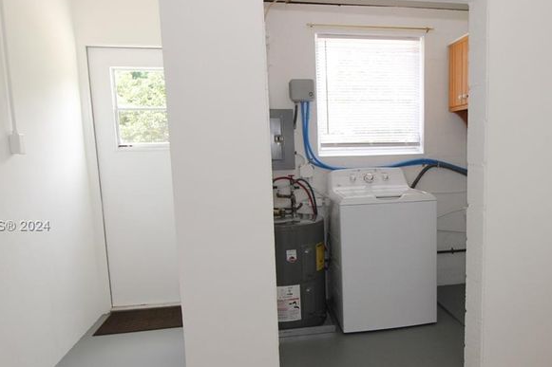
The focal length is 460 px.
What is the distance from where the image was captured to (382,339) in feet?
10.0

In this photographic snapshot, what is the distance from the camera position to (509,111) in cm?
217

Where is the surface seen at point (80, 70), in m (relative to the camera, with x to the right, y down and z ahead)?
(-1.45, -0.84, 3.95)

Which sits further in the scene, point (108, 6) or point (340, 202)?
point (108, 6)

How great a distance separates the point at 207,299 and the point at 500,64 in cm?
181

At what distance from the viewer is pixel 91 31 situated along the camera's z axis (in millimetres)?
3934

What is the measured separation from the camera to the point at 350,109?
154 inches

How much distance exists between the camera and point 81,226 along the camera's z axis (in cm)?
375

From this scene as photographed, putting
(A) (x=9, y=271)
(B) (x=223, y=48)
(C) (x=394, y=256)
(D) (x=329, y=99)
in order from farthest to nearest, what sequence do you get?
1. (D) (x=329, y=99)
2. (C) (x=394, y=256)
3. (A) (x=9, y=271)
4. (B) (x=223, y=48)

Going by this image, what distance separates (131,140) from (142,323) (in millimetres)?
1502

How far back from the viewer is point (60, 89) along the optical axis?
11.7 ft

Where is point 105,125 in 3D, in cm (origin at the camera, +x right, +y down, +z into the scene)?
(-132, -44, 405)

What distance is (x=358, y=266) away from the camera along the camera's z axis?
3143 millimetres

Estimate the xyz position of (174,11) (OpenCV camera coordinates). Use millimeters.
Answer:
(-394, -700, 2075)

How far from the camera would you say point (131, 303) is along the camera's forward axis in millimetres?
4154

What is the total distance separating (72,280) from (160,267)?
0.76 metres

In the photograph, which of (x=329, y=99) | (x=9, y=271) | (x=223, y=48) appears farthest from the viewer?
(x=329, y=99)

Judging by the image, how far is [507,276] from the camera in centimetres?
221

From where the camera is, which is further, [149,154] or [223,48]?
[149,154]

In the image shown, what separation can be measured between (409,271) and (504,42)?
1688 mm

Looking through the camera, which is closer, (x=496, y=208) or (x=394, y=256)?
(x=496, y=208)

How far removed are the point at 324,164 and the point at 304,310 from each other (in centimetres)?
123

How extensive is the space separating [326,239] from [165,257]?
1389mm
